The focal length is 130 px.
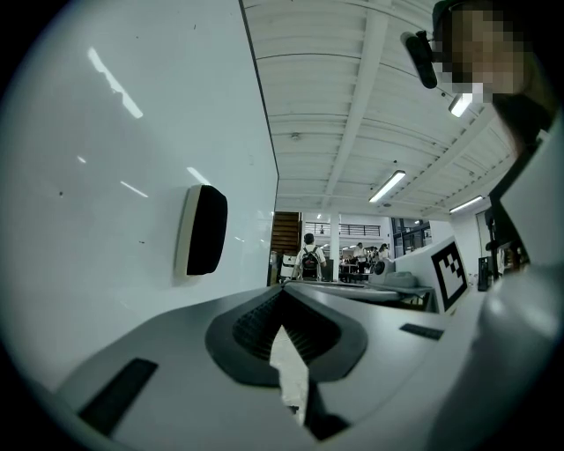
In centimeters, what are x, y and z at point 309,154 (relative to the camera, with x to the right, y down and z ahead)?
(51.5, -131.9, 233.3)

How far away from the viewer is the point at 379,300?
3.36 inches

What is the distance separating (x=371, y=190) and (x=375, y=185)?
259mm

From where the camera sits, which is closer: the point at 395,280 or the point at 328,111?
the point at 395,280

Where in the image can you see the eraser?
(204, 232)

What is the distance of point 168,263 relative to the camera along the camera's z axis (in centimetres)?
12.5

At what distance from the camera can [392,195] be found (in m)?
2.901

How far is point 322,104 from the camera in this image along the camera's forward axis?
137.0 cm

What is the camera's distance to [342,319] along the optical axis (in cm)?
5.7

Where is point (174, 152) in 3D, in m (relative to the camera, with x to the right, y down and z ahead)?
(-0.127, -0.083, 0.119)

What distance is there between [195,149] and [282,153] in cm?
256.2

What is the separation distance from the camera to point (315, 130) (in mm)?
1810

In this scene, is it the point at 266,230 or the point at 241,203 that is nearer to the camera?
the point at 241,203

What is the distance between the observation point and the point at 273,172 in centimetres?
72.9

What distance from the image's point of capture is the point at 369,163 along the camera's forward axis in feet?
7.276

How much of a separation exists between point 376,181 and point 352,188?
619 millimetres

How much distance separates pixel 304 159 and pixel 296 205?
1.399 meters

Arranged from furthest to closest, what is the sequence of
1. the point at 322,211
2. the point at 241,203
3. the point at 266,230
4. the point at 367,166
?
the point at 322,211, the point at 367,166, the point at 266,230, the point at 241,203
